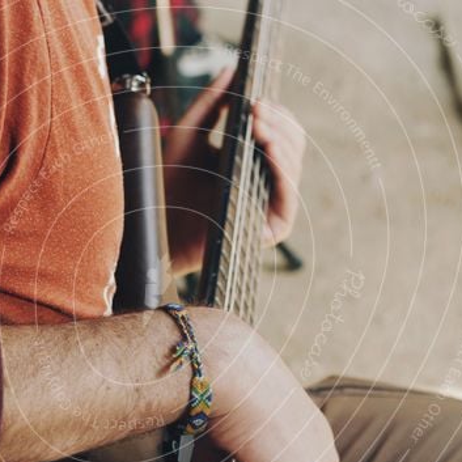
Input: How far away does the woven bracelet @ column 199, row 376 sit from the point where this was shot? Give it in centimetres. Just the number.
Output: 59
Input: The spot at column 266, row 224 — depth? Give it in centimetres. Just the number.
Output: 82
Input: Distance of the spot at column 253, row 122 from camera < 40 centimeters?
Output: No
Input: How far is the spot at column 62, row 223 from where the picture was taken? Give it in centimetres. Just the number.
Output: 61
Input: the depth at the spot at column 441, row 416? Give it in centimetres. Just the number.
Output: 86
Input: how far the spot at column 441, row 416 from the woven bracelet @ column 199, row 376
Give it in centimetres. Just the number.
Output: 34
